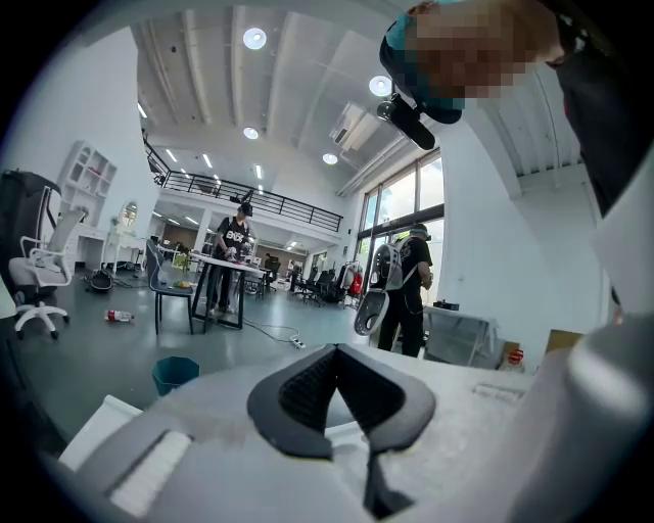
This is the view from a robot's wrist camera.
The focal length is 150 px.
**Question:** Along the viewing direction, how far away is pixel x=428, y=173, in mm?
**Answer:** Approx. 2984 mm

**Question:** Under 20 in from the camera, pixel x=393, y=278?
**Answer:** No

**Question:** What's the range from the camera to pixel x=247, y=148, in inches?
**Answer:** Approx. 195.1 in

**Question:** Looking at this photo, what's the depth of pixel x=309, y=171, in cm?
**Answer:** Approx. 586.9 cm

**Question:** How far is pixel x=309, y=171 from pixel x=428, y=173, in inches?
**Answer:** Approx. 185.3 in

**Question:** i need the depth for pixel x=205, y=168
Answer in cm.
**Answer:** Approx. 570.4 cm

